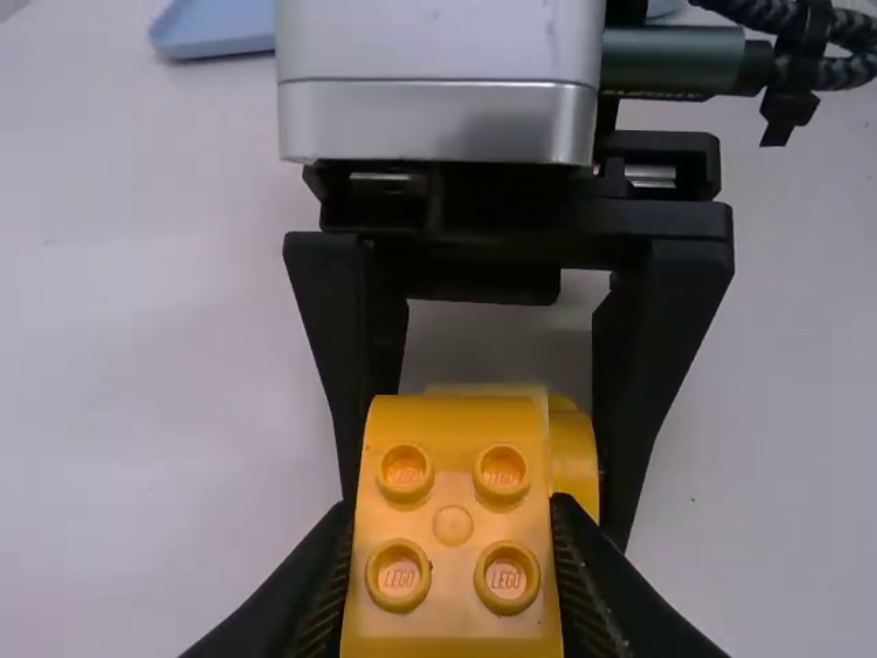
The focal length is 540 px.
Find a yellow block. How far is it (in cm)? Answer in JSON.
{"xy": [452, 565], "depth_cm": 8.1}
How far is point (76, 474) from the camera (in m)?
0.175
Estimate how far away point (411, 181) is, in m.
0.129
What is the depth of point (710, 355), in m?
0.183
